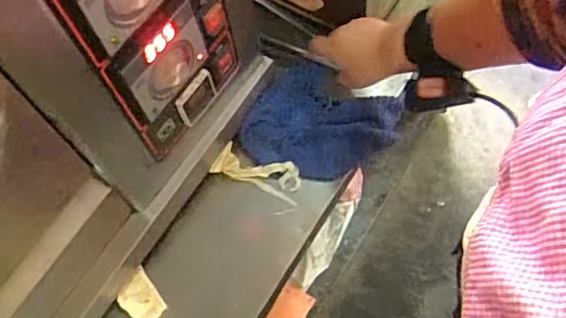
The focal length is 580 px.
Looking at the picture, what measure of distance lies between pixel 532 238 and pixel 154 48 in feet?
1.112

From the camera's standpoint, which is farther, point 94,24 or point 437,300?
point 437,300

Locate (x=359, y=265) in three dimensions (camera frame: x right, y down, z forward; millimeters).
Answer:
(182, 255, 1390)

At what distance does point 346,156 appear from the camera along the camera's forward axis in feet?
2.419

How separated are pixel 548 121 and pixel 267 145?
17.09 inches

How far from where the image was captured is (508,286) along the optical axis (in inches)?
12.36

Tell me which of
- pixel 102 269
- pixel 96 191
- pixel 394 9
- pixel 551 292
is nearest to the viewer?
pixel 551 292

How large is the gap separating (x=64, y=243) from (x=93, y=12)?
0.253 m

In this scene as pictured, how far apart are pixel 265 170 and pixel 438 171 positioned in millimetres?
866

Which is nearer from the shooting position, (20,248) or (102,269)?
(20,248)

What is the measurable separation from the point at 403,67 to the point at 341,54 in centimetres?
8.8

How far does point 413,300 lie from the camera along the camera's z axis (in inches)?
53.30

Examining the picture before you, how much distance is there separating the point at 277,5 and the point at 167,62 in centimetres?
35.0

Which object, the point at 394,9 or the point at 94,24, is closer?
the point at 94,24

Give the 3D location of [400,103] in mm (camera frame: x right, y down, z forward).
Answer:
(152, -71, 751)

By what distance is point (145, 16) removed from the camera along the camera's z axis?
46.1cm

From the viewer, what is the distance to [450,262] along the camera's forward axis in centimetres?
137.2

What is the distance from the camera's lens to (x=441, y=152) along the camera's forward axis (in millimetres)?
1489

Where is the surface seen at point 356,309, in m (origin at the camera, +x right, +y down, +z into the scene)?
(0.170, 0.349, 1.352)

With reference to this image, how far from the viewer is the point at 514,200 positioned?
1.120ft

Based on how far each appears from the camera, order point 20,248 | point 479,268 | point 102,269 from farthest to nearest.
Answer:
point 102,269 → point 20,248 → point 479,268

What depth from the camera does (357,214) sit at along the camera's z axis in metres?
1.238

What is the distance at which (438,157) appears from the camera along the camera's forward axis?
4.887 ft
